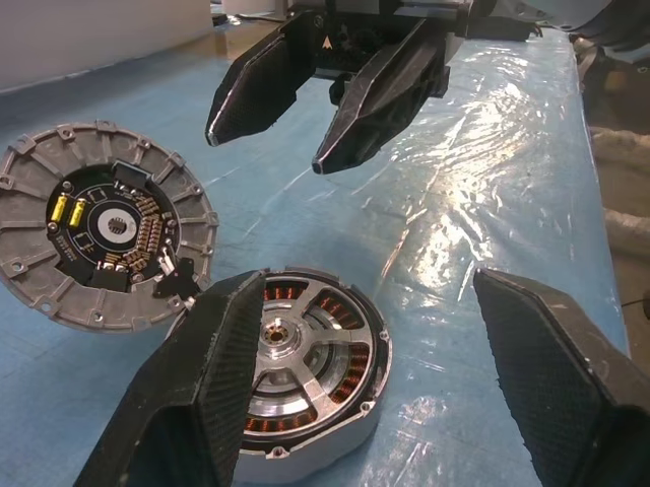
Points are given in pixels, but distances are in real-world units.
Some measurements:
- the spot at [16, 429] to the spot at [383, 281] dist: 0.19 meters
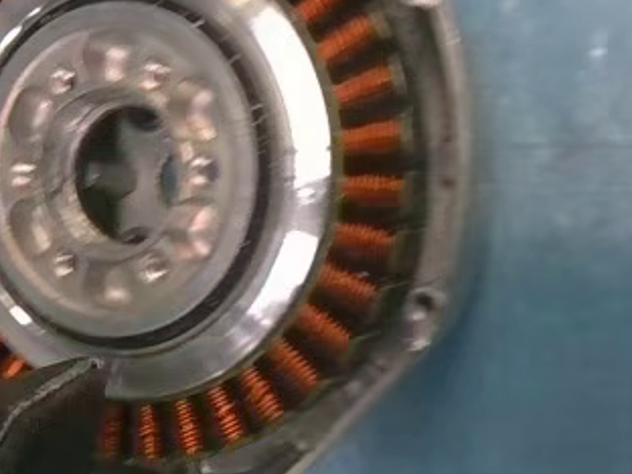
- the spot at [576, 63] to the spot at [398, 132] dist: 0.03 meters
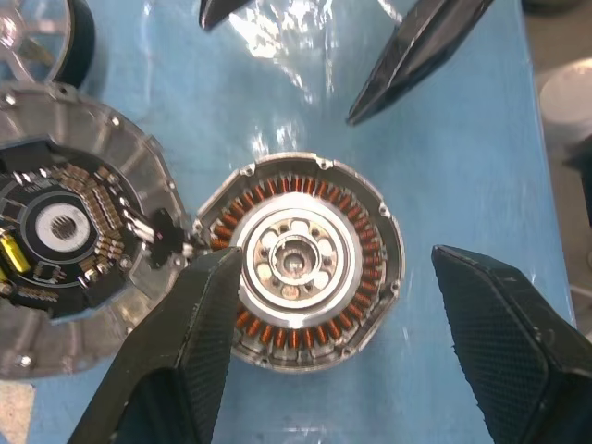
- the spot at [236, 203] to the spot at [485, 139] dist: 0.15 meters
